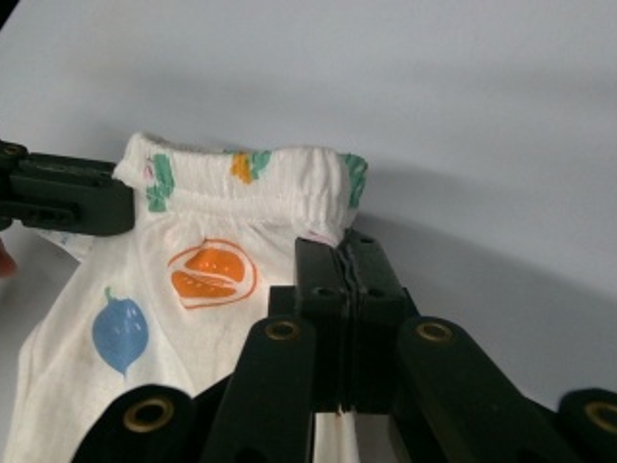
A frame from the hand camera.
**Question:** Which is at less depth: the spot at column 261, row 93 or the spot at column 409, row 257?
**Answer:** spot at column 409, row 257

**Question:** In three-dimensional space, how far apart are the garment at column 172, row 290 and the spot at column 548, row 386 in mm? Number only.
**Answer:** 115

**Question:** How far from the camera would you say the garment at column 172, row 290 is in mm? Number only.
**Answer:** 147

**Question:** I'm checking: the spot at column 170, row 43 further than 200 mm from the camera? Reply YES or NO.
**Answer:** YES

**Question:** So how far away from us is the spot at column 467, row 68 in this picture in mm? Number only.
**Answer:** 146

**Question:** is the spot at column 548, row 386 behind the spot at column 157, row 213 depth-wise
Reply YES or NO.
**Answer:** NO

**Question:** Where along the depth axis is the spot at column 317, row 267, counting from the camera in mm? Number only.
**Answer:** 87

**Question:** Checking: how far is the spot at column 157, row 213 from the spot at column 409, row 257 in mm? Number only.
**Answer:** 89

